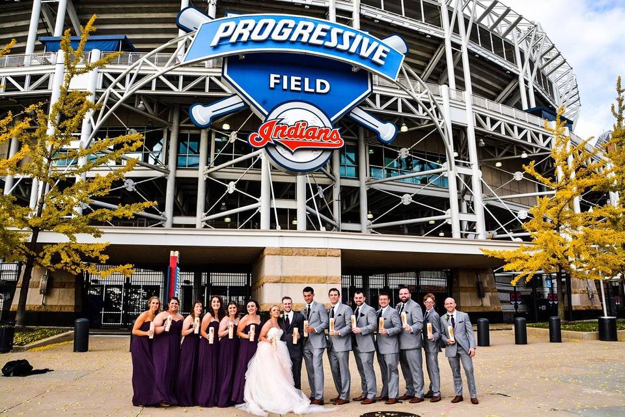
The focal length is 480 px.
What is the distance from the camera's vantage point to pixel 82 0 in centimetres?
2984

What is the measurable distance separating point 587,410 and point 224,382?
5574 millimetres

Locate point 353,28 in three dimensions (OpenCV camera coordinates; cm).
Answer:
(188, -828, 2194)

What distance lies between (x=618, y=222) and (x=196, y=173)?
2166cm

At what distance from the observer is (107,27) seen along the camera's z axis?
30.7 metres

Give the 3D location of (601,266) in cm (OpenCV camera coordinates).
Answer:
(1167, 233, 1922)

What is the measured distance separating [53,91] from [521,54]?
37190mm

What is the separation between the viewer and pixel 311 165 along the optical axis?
20625 mm

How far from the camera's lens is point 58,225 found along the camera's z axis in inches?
614

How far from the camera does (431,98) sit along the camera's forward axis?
80.9 ft

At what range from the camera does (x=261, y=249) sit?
19609mm

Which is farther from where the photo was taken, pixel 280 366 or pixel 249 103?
pixel 249 103

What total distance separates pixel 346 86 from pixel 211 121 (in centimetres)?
660

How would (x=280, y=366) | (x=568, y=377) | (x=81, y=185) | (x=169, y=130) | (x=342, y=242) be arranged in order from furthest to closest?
(x=169, y=130) → (x=342, y=242) → (x=81, y=185) → (x=568, y=377) → (x=280, y=366)

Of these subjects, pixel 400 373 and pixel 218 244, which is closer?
pixel 400 373

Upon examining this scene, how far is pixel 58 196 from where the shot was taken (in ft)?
50.9

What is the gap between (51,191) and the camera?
15719mm

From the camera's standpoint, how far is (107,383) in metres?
9.50

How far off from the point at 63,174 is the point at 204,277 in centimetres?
1857

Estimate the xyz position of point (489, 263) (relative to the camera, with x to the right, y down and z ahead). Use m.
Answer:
(9.42, 2.92, 25.25)

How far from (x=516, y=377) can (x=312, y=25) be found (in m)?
17.0

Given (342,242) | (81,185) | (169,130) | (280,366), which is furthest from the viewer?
(169,130)

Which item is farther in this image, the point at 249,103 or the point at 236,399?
the point at 249,103
